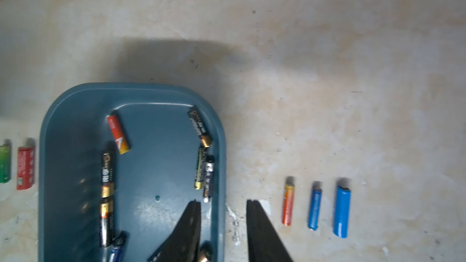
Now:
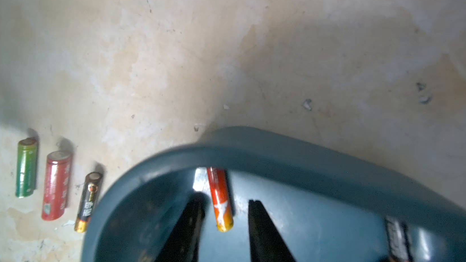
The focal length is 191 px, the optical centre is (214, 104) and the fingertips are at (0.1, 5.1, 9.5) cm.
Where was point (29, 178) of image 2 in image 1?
[6, 170]
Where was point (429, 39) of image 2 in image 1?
[189, 42]
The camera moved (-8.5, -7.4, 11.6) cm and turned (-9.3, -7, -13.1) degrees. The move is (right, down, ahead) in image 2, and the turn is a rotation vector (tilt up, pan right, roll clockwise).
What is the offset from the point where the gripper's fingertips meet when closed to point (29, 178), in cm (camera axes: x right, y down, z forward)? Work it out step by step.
Same point in image 1: (6, 170)
Lens distortion: small
Corrected for the turn = (6, 170) rotated by (9.3, 7, 13.1) degrees = (50, 92)
Parallax in y = 92 − 178 = -86 px
Pixels from centre = 92 − 104 = -12 px
Depth = (focal length × move down − pixels from centre × move ahead) ÷ parallax = (191 × (-7.4) − (-12) × 11.6) ÷ (-86) = (-1413.4 − (-139.2)) ÷ (-86) = -1274.2 ÷ (-86) = 14.8 cm
Right of the camera ≈ -14.4 cm
Down from the camera ≈ 5.4 cm
From the fingertips = (right, down, depth) − fingertips = (-14.4, 5.4, 14.8) − (0.1, 5.1, 9.5) = (-14.5, 0.3, 5.3) cm
Would the fingertips close on that exact spot? no
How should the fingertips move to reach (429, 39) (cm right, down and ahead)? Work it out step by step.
Same point in image 1: (189, 42)
Lens distortion: small
Corrected for the turn = (189, 42) rotated by (9.3, 7, 13.1) degrees = (231, 4)
Parallax in x = 231 − 429 = -198 px
Pixels from centre = 231 − 214 = 17 px
Depth = (focal length × move right − pixels from centre × move ahead) ÷ parallax = (191 × (-8.5) − 17 × 11.6) ÷ (-198) = (-1623.5 − 197.2) ÷ (-198) = -1820.7 ÷ (-198) = 9.2 cm
Right of the camera ≈ 10.4 cm
Down from the camera ≈ -2.9 cm
From the fingertips = (right, down, depth) − fingertips = (10.4, -2.9, 9.2) − (0.1, 5.1, 9.5) = (10.3, -8.0, -0.3) cm
Would the fingertips close on that exact spot? no
